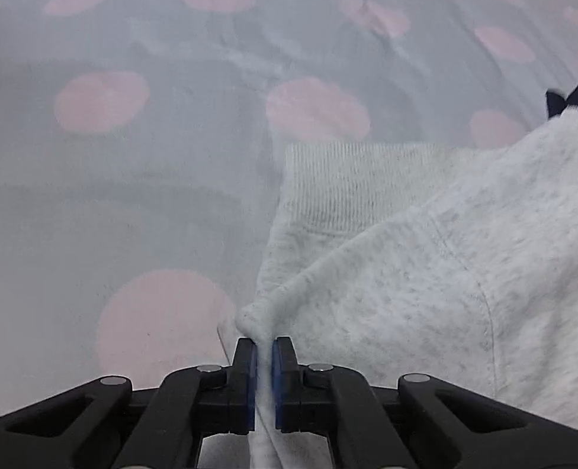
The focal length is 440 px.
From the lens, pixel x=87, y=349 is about 178 millimeters away.
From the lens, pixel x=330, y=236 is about 207 millimeters away.
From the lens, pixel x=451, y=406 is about 89 millimeters away.
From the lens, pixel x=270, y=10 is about 356 millimeters away.
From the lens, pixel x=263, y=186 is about 241 millimeters away.
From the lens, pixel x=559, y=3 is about 517 millimeters away.
